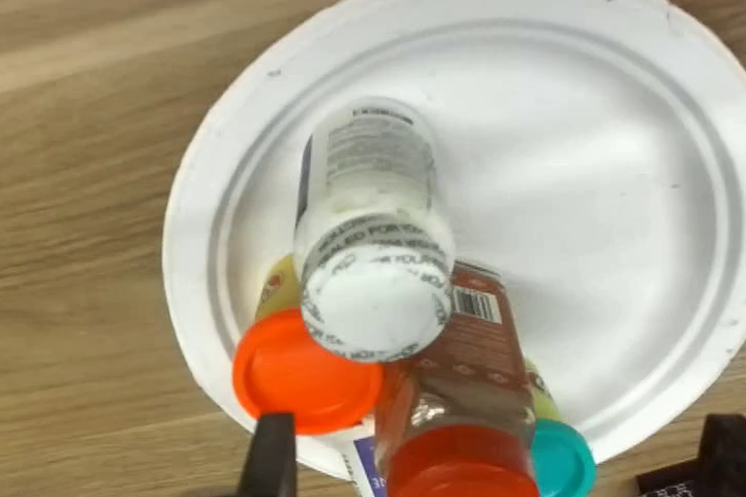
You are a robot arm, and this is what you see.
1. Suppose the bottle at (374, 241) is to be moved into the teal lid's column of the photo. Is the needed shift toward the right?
yes
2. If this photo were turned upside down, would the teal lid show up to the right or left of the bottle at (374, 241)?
left
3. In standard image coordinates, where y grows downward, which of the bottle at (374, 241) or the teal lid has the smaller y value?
the bottle
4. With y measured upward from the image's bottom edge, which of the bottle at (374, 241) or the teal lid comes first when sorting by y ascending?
the teal lid
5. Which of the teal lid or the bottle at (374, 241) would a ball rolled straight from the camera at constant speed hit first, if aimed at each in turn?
the bottle
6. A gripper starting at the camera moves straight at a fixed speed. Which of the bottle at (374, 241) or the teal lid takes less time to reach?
the bottle
